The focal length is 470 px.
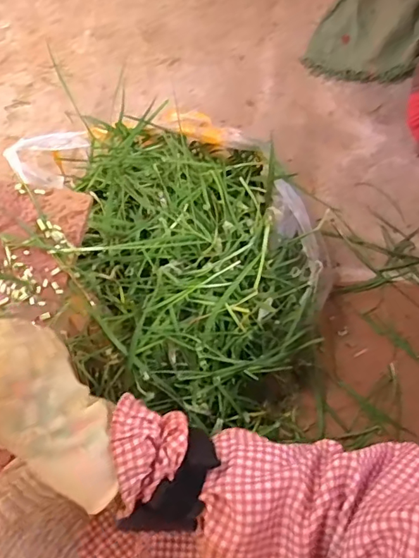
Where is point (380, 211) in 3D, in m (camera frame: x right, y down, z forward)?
(0.404, -0.161, 1.117)

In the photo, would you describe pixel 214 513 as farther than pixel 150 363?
No

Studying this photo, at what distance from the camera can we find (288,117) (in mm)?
1255

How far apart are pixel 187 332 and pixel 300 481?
457 mm

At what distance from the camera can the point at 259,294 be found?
781mm

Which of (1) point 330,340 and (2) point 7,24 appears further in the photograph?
(2) point 7,24

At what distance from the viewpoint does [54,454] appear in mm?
306

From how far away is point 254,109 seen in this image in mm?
1276

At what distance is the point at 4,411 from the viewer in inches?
11.73

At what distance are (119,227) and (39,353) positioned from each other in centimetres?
53.1

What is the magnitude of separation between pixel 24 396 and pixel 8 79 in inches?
49.67

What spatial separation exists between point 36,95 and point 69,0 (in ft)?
1.35

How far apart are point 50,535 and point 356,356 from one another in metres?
0.69

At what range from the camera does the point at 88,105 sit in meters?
1.24

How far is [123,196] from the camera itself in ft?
2.82

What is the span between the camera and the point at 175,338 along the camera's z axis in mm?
768

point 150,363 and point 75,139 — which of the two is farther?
point 75,139

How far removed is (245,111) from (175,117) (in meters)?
0.39

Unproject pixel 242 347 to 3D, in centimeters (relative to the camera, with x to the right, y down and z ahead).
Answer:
(5.5, 11.4, 79.7)

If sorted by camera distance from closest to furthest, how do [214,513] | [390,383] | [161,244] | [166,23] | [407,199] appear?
1. [214,513]
2. [161,244]
3. [390,383]
4. [407,199]
5. [166,23]

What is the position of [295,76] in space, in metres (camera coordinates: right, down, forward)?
(0.239, -0.563, 1.296)

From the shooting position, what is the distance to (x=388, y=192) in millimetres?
1150

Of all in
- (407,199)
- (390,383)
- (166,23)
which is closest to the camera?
(390,383)
